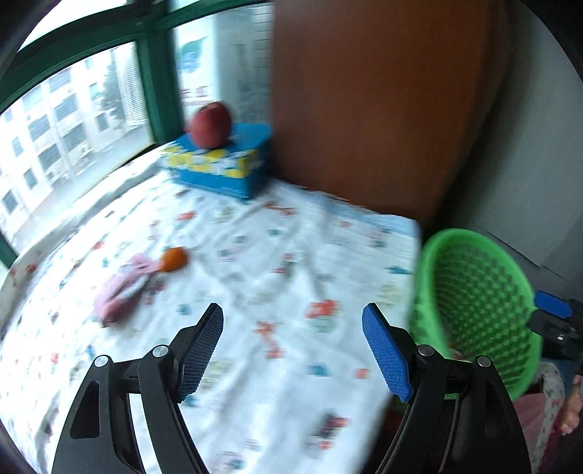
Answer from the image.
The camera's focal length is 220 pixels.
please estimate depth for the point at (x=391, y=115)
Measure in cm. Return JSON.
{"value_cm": 24.5}
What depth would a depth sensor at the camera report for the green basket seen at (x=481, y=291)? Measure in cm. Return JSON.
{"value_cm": 30.8}
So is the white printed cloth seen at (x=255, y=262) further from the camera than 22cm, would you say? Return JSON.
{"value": true}
